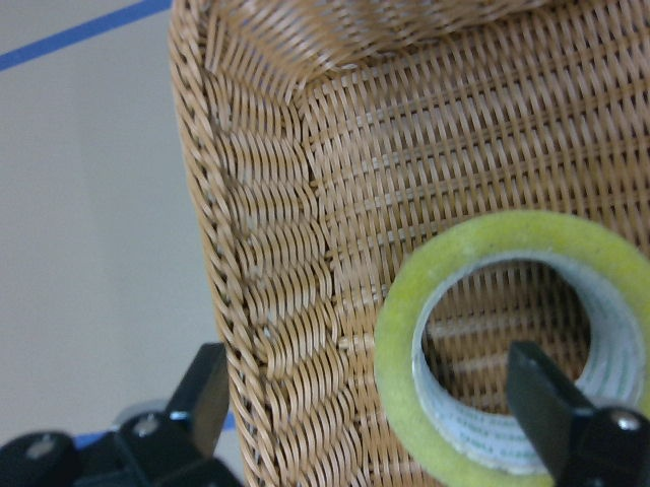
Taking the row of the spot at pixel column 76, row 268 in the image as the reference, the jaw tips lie below it.
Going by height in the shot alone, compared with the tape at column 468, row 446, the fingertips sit higher.
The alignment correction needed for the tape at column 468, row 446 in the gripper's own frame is 4 centimeters to the right and 4 centimeters down.
